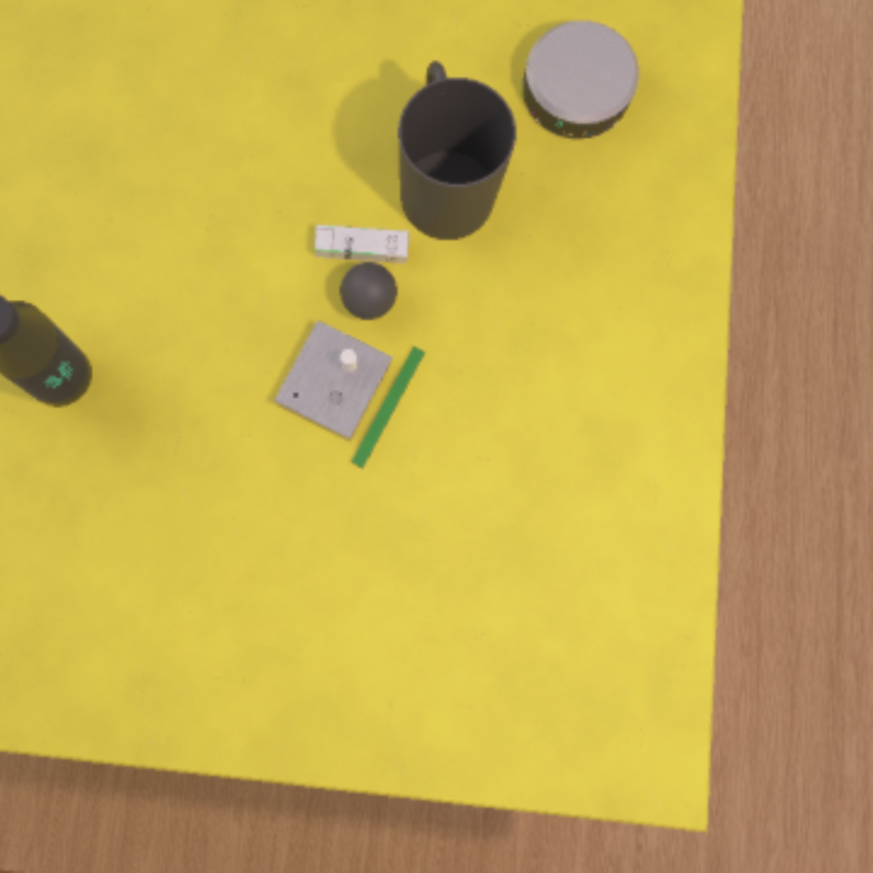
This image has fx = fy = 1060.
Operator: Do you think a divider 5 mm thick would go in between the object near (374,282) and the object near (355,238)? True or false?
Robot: true
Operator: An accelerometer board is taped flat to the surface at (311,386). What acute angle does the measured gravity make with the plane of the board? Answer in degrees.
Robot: 89 deg
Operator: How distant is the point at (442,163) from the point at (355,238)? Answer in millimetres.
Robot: 95 mm
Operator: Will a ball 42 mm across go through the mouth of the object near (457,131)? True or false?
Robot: true
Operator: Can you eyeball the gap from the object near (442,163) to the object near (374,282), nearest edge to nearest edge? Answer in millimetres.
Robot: 45 mm
